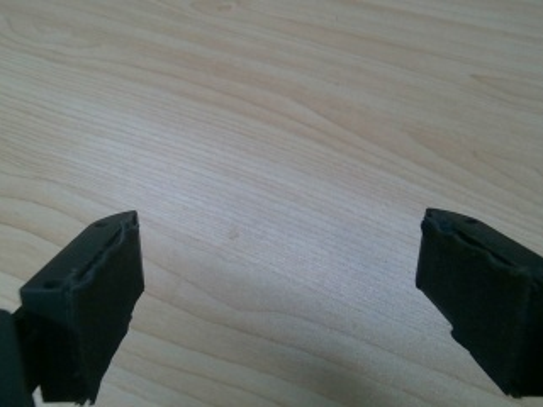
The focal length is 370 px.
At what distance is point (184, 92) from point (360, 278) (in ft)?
0.436

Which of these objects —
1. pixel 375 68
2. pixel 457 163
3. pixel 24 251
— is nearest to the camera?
pixel 24 251

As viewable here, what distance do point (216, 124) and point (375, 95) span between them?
0.282ft

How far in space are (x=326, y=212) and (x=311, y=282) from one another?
0.107ft

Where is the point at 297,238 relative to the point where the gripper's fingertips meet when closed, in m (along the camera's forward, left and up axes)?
(0.044, -0.009, -0.006)

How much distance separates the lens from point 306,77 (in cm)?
20.6

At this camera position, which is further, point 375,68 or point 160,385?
point 375,68

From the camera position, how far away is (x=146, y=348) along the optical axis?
5.27 inches

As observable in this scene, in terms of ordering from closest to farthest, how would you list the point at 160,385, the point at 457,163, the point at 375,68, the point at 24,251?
the point at 160,385 → the point at 24,251 → the point at 457,163 → the point at 375,68

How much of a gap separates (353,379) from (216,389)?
0.049 m

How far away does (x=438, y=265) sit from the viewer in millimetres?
91

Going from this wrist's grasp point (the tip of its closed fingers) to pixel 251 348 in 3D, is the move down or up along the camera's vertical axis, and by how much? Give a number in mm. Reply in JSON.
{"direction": "down", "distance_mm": 45}

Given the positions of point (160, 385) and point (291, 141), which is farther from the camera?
point (291, 141)

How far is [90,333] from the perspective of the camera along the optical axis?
0.067 m

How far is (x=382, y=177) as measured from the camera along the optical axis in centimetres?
17.3

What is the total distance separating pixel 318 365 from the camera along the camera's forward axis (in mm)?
133

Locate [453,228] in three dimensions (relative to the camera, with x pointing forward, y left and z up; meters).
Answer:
(0.088, -0.042, -0.006)

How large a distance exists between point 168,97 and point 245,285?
0.370ft

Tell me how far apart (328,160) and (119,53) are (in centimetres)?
14.2

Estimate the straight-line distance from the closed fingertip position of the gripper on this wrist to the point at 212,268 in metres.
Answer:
0.049

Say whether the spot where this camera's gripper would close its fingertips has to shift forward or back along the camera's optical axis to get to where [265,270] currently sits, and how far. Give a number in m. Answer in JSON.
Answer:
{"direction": "forward", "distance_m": 0.037}

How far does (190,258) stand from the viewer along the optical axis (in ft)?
0.498

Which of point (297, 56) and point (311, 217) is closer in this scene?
point (311, 217)

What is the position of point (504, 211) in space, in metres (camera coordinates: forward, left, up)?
(0.166, -0.101, -0.003)

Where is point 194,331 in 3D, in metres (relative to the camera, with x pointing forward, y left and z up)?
(0.137, 0.029, -0.048)

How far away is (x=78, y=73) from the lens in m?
0.206

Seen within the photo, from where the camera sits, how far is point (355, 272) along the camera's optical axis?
0.150 m
